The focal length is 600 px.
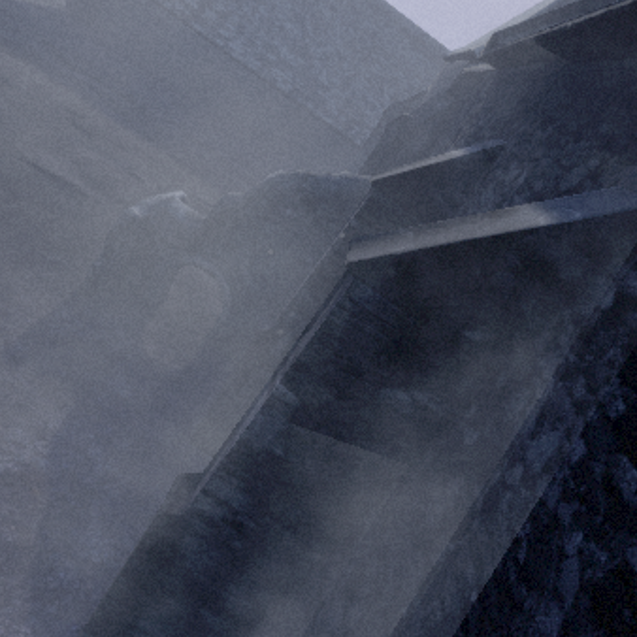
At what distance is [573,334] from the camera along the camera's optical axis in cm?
340

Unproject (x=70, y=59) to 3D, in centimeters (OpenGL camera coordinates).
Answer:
(-1003, 1013, -2541)

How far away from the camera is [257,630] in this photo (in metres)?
4.74

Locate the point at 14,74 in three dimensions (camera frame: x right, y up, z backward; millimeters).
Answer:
(-9563, 7448, -19562)

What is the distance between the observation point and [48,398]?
8288 millimetres

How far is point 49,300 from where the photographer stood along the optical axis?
1039cm

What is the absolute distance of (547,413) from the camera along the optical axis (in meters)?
3.10

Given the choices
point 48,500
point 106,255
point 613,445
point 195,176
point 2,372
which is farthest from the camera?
point 195,176

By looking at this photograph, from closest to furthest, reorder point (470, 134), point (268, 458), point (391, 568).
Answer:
point (391, 568) < point (268, 458) < point (470, 134)

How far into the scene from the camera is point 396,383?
3982mm

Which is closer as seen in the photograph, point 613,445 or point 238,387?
point 613,445

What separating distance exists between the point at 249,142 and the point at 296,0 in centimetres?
813

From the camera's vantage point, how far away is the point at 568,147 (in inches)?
216

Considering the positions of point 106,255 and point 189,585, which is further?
point 106,255

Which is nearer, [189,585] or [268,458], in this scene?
[268,458]

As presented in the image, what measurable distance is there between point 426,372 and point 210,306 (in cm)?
1069

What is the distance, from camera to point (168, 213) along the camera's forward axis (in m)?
11.8

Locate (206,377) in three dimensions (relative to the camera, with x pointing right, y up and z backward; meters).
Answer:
(-2.17, -1.17, -11.36)

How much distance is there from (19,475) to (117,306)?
17.1ft

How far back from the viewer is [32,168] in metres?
14.6

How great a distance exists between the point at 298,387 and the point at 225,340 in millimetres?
8551

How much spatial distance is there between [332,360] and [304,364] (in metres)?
0.19

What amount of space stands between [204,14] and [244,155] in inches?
337
